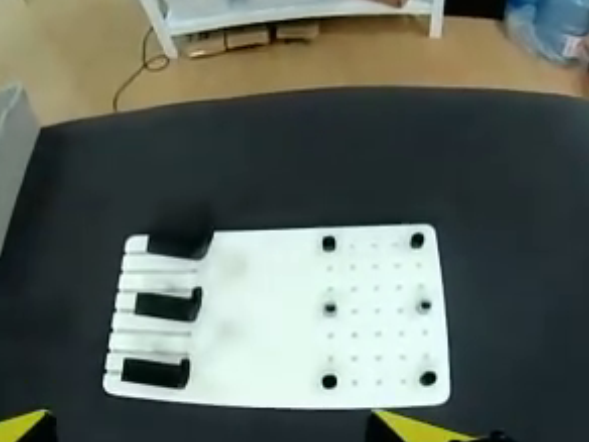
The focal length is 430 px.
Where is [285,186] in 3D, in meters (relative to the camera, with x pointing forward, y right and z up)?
(0.424, -0.009, 0.034)

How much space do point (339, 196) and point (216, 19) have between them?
149.0cm

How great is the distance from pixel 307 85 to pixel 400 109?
1182mm

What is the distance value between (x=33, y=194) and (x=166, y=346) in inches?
11.29

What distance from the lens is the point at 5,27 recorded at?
231.2cm

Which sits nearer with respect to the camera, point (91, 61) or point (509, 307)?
point (509, 307)

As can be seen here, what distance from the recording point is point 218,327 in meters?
0.35

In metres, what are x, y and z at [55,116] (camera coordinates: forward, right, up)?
(1.699, -1.067, 0.513)

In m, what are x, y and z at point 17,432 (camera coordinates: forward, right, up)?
(0.077, -0.065, -0.050)

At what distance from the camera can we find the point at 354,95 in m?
0.48

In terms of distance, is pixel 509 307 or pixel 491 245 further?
pixel 491 245

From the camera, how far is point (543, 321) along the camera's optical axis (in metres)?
0.33

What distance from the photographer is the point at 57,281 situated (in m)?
0.40

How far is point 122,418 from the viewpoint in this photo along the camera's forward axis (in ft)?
1.06

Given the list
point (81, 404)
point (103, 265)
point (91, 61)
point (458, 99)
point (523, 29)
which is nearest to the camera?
point (81, 404)

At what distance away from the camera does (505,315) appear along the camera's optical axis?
0.34 m

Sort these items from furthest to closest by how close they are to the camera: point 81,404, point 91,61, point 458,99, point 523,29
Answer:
1. point 91,61
2. point 523,29
3. point 458,99
4. point 81,404

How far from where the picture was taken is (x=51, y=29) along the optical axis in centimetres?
213.3

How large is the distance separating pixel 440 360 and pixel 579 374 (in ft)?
0.47

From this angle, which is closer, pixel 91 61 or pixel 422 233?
pixel 422 233

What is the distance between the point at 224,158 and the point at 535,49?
1.71 meters

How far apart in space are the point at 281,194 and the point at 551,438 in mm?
342

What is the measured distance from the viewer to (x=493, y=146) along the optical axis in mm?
425
